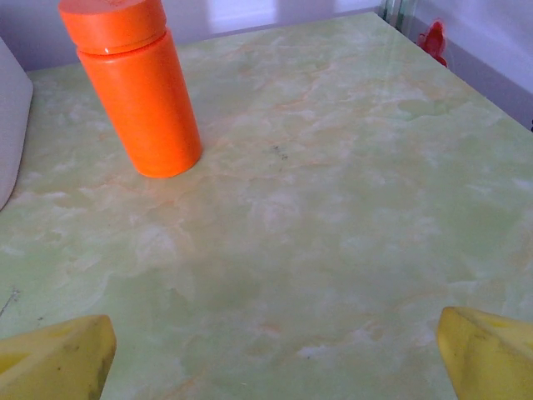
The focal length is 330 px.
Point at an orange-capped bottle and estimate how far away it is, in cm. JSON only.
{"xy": [121, 37], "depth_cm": 15.9}
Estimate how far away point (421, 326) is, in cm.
15.5
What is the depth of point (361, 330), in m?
0.155
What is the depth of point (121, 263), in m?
0.188
